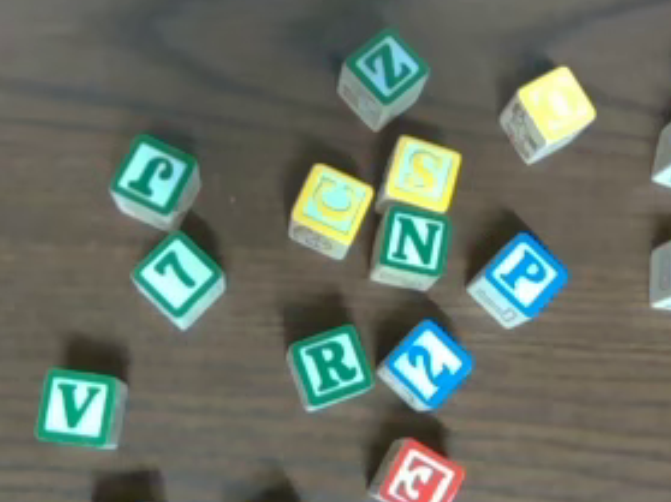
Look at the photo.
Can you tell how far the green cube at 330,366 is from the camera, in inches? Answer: 13.5 inches
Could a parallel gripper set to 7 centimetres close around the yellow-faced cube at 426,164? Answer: Yes
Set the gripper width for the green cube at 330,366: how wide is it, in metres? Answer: 0.033 metres
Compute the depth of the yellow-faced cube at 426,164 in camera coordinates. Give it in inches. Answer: 14.1 inches
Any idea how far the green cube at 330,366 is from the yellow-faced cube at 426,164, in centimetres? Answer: 10.4 centimetres
